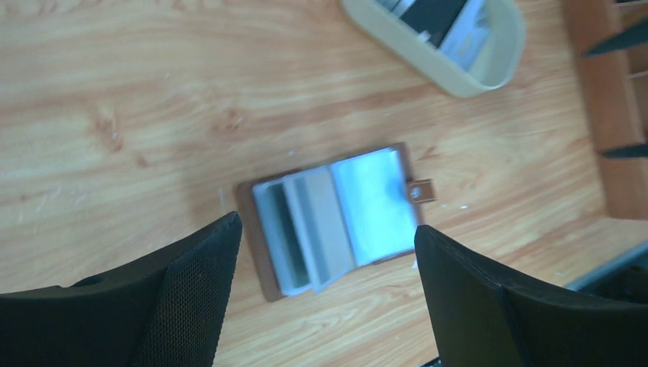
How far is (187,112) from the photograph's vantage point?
26.2 cm

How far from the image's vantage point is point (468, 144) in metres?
0.36

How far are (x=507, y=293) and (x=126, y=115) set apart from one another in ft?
0.89

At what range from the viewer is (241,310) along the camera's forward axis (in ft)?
0.89

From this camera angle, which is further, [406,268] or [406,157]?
[406,268]

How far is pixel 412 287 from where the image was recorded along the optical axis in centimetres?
32.8

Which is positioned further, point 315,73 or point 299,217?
point 315,73

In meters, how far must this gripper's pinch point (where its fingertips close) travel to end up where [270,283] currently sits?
0.15

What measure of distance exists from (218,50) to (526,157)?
0.35m

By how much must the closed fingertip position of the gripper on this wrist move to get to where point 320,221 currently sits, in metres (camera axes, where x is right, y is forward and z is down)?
(-0.007, 0.122, 0.010)

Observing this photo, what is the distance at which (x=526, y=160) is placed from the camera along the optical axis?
1.268 ft

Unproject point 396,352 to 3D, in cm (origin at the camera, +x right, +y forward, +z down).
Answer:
(6.5, 32.0, 16.1)

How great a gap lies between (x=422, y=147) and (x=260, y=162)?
6.52 inches

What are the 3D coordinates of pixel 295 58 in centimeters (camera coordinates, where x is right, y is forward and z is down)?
(-3.1, 29.3, -11.4)

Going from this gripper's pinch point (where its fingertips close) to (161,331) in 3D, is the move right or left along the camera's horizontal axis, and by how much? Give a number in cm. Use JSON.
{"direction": "left", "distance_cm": 4.0}

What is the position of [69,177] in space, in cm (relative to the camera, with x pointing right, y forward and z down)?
(-18.7, 23.4, -0.7)

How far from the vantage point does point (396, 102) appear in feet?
1.07

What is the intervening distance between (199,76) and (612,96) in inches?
18.30

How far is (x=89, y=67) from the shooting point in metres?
0.24

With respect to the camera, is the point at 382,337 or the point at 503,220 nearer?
the point at 382,337

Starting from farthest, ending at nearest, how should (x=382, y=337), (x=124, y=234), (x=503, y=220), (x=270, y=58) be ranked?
(x=503, y=220) → (x=382, y=337) → (x=270, y=58) → (x=124, y=234)

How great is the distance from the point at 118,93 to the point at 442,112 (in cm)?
29.5

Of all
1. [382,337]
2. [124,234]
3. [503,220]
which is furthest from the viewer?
[503,220]

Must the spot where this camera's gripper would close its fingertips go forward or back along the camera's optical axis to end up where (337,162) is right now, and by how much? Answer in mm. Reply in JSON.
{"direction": "forward", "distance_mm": 145}

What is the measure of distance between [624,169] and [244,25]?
47.1 cm

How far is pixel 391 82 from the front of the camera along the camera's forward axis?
1.073 ft

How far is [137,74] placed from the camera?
25.0cm
